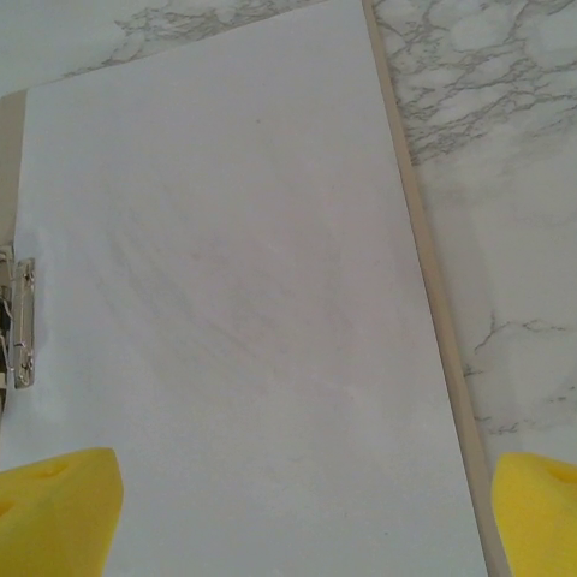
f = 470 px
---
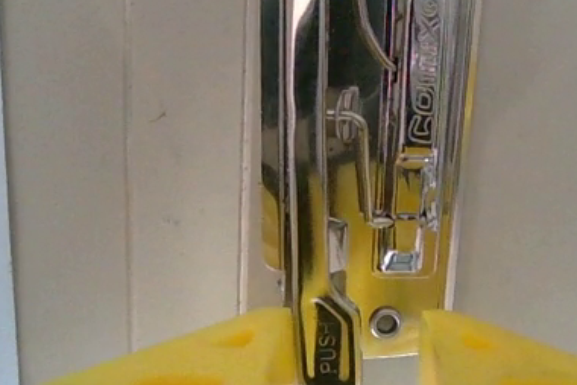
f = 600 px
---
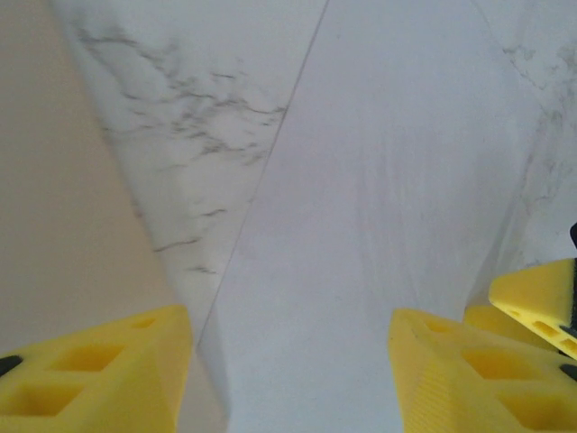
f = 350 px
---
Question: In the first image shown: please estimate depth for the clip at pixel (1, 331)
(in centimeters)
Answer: Approximately 25 cm.

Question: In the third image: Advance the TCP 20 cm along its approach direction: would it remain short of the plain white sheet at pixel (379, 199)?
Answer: no

